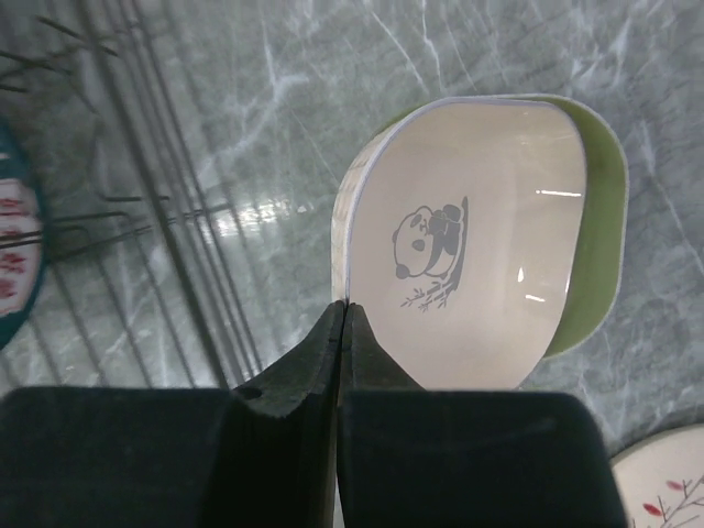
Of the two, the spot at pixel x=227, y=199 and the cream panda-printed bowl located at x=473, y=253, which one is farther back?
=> The spot at pixel x=227, y=199 is deeper.
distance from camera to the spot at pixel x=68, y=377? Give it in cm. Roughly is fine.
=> Roughly 31 cm from the viewpoint.
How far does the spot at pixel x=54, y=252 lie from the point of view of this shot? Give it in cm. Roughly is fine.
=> The camera is 29 cm from the spot at pixel x=54, y=252.
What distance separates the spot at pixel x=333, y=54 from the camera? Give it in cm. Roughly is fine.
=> Estimated at 25 cm.
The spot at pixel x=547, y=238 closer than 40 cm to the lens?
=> Yep
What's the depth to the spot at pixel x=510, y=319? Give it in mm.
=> About 214 mm.
